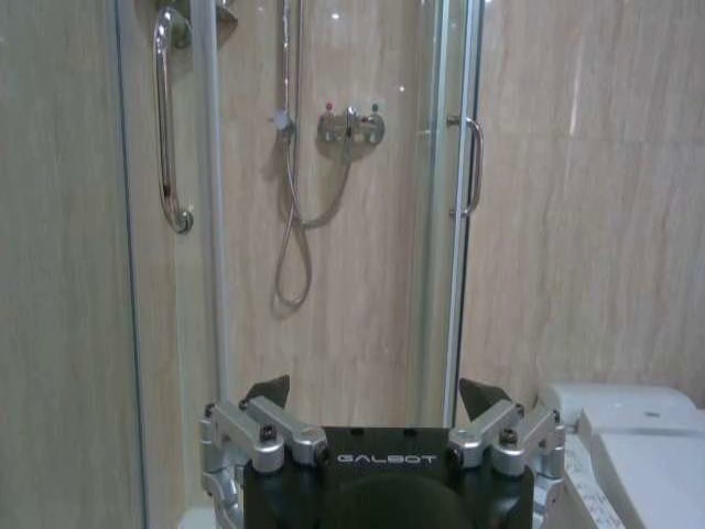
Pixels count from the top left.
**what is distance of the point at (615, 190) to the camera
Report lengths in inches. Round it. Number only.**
46

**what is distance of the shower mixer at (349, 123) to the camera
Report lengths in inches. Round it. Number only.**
43

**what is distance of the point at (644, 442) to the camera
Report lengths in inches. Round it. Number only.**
37

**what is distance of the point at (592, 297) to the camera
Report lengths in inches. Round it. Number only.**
47

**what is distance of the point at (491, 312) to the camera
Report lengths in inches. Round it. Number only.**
47

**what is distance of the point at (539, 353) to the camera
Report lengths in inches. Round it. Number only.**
48

